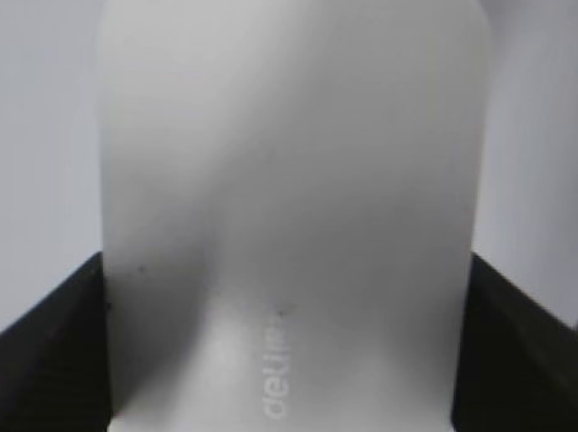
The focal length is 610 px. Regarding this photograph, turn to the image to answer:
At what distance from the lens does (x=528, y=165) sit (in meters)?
0.212

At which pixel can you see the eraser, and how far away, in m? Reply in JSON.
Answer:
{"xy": [289, 160], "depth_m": 0.094}

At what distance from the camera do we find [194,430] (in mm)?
108

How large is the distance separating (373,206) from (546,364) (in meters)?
0.032

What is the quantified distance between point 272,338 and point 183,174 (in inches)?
1.21

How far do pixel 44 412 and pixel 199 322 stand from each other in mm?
28

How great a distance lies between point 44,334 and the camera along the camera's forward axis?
8.8 centimetres

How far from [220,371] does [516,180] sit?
0.482ft

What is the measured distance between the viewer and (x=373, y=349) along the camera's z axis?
0.338ft

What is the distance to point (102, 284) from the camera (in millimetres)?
103

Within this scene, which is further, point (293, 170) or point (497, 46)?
point (497, 46)

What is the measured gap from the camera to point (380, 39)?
8.9cm

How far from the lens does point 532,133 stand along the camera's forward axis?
20.8cm

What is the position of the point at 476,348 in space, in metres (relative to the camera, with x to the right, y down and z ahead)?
(0.030, 0.021, 0.100)

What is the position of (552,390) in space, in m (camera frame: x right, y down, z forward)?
(0.032, 0.021, 0.076)

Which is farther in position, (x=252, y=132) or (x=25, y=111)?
(x=25, y=111)

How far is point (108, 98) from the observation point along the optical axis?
0.305 feet

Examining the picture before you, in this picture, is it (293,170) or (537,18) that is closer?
(293,170)
